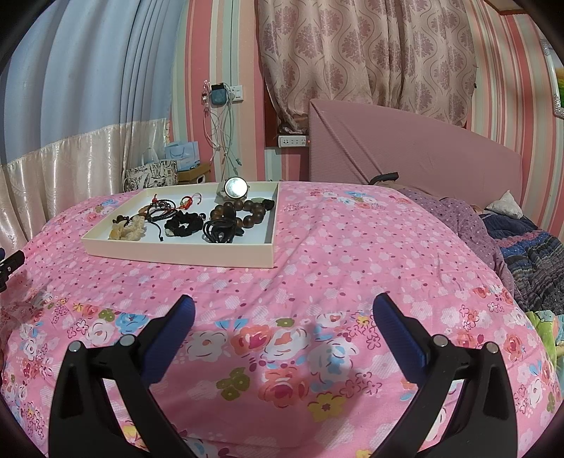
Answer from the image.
> How far away from the viewer does the surface at [450, 228] sit in cm? Digits only.
66.5
> I want to know how far the black scrunchie at pixel [184, 223] is from the camera. Report lengths in cm. Digits only.
34.8
> What distance is the pink headboard at pixel [405, 154] from the camera at in cm? Digits only.
99.0
> What distance separates the surface at [356, 408] from the black scrunchie at pixel [184, 223] in cm? Digits only.
35.3
> What's the distance to the surface at [304, 65] from the camera position in cm? Digits only.
84.7
> Please tell me the depth of the silver watch at pixel [235, 187] as seen from the camera. Report lengths in cm. Digits only.
40.5
